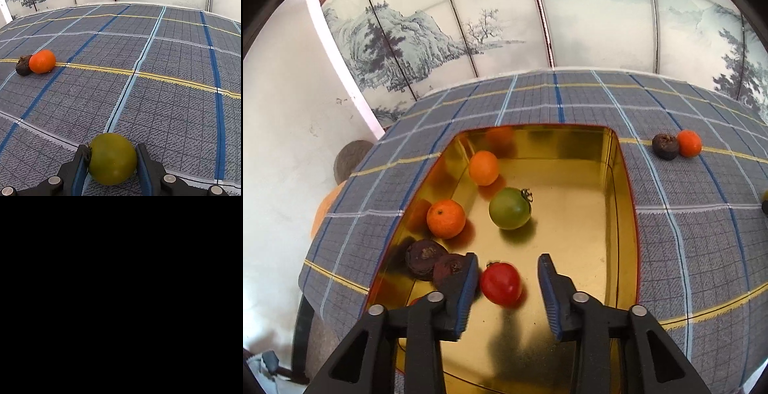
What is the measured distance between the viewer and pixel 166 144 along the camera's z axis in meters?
0.129

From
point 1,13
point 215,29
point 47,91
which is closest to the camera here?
point 47,91

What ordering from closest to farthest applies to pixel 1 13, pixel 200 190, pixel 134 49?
pixel 200 190 < pixel 134 49 < pixel 1 13

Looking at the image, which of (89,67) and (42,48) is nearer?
(89,67)

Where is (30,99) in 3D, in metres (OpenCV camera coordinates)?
(-0.116, 0.000, 0.185)

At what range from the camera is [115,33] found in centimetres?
28.5

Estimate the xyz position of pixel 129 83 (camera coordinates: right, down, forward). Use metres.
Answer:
(0.010, -0.017, 0.185)

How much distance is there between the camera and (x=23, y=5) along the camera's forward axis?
1.230 metres

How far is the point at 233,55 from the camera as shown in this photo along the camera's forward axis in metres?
0.216

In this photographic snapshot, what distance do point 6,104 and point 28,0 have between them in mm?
1566

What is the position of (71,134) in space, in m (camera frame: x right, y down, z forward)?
(-0.046, 0.034, 0.144)

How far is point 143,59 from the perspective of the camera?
0.216 metres

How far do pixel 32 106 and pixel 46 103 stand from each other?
0.79 inches

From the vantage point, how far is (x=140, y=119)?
5.87 inches

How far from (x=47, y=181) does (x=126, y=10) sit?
1.415 feet

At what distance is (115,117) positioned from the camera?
0.505ft

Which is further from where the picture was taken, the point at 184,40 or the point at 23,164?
the point at 184,40

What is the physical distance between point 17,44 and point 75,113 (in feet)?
1.044

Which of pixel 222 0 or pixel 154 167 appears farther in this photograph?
pixel 222 0

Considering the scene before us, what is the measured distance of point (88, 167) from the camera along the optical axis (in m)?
0.102

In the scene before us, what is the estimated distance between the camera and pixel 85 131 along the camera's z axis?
146 millimetres

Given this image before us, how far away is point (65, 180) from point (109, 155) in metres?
0.032

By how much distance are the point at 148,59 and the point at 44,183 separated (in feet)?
0.630
